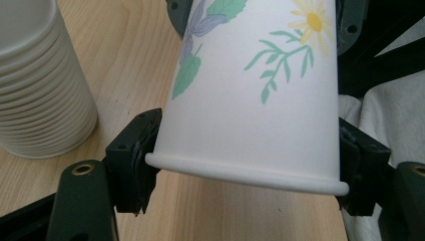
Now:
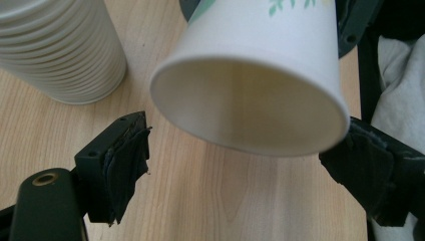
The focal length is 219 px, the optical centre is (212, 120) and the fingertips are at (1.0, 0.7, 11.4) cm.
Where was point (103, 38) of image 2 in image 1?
[73, 88]
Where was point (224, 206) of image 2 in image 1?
out of view
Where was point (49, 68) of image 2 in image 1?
[13, 116]
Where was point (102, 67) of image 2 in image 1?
[71, 117]
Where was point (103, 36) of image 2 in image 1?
[73, 87]
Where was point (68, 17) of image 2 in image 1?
[39, 65]
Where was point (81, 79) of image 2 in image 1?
[46, 129]
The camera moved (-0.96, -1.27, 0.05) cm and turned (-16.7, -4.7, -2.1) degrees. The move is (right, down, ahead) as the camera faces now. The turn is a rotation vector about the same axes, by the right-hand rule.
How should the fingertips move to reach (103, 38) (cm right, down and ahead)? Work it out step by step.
In image 1: (73, 88)
Lens distortion: small
Without the rotation = (73, 88) rotated by (16.7, 4.7, 2.1) degrees = (88, 16)
Parallax in y = 16 - 38 = -22 px
Pixels from centre = 16 - 120 = -104 px
Depth = (focal length × move down - pixels from centre × move ahead) / parallax = (219 × (-1.27) - (-104) × 0.05) / (-22) = (-278.13 - (-5.2)) / (-22) = -272.93 / (-22) = 12.4 cm
Right of the camera = (x - centre x) × depth / focal length = (103 - 212) × 12.4 / 219 = -6.2 cm
Down from the camera = (y - centre y) × depth / focal length = (38 - 120) × 12.4 / 219 = -4.6 cm
Offset = (right, down, depth) - fingertips = (-6.2, -4.6, 12.4) - (1.0, 0.7, 11.4) = (-7.2, -5.3, 1.0) cm
Is that point where the fingertips would close? no
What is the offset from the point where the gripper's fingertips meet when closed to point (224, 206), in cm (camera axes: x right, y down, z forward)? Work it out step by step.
In image 1: out of view, so can't triangulate
Depth ≈ 17.6 cm
Right of the camera = (x - centre x) × depth / focal length = (224 - 212) × 17.6 / 219 = 1.0 cm
Down from the camera = (y - centre y) × depth / focal length = (206 - 120) × 17.6 / 219 = 6.9 cm
Offset = (right, down, depth) - fingertips = (1.0, 6.9, 17.6) - (1.0, 0.7, 11.4) = (0.0, 6.2, 6.2) cm
Is that point where the fingertips would close? no
